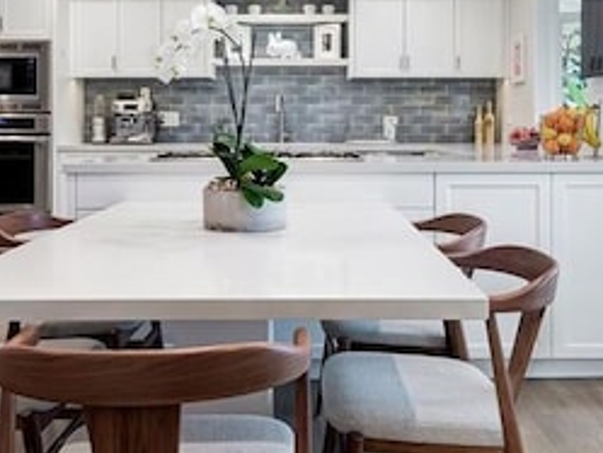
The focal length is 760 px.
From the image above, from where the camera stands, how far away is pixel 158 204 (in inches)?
111

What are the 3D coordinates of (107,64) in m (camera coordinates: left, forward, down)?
(1.48, 5.69, -1.25)

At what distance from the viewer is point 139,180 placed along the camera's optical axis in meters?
3.24

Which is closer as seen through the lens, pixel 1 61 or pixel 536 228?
pixel 536 228

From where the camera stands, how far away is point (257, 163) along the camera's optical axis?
84.0 inches

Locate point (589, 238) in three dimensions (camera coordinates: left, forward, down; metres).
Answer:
(-1.21, 3.20, 0.04)

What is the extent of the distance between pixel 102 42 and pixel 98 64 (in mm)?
170

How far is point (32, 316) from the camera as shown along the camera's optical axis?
1296 millimetres

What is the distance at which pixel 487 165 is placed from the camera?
10.5ft

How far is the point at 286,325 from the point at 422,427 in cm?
152

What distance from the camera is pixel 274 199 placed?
6.98ft

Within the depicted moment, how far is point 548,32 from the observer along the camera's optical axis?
5006mm

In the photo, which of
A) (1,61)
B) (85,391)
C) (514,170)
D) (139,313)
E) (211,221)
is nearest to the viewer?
(85,391)

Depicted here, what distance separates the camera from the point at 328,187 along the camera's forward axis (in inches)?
129

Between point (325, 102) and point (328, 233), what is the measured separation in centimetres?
413

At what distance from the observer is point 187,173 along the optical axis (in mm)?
3259

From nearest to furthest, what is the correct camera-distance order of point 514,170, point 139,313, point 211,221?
point 139,313, point 211,221, point 514,170

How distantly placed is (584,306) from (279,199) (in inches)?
67.6

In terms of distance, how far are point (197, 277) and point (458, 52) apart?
4615mm

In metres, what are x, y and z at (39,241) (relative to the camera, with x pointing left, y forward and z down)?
(0.68, 1.99, 0.03)

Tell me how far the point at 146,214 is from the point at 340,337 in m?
0.77

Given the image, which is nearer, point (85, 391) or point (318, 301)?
point (85, 391)
